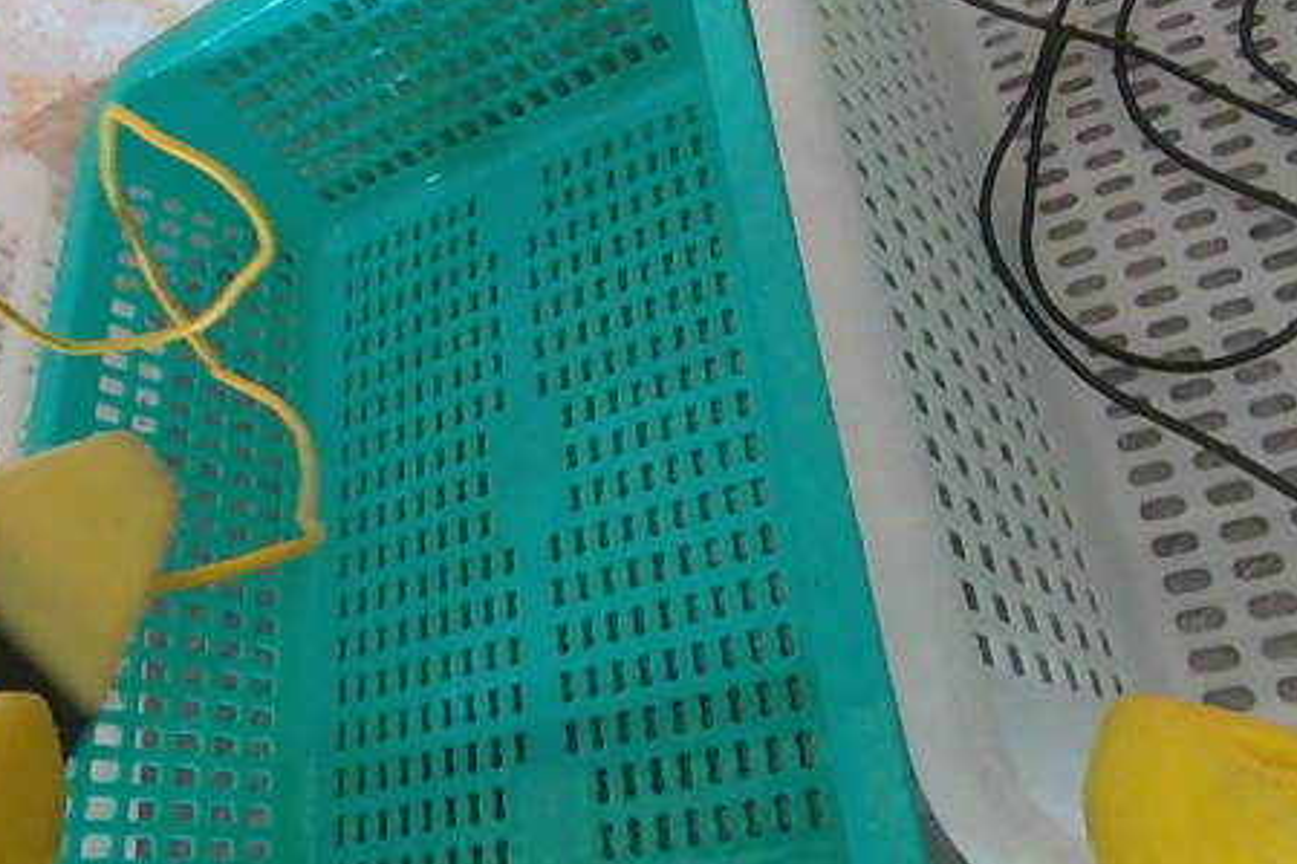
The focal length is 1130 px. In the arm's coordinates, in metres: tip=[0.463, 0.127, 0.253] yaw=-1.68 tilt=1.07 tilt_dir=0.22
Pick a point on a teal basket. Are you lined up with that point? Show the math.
Teal basket: pixel (544, 752)
Going straight down, the gripper lands at: (968, 858)
Error right in the picture ≈ -0.146 m
Error up in the picture ≈ 0.043 m
Picture right, in the arm's axes = (cos(yaw), sin(yaw)) = (cos(-1.68), sin(-1.68)) = (-0.109, -0.994)
Picture up, in the arm's axes = (-sin(yaw), cos(yaw)) = (0.994, -0.109)
Move = error right × picture right + error up × picture up = -0.146 × (-0.109, -0.994) + 0.043 × (0.994, -0.109) = (0.059, 0.140) m
New position = tip + move = (0.463, 0.127) + (0.059, 0.140) = (0.522, 0.267) m
Length of the move = √(0.059² + 0.140²) = 0.152 m
Lined up (within 0.02 m)? 0.152 ≥ 0.02, so no
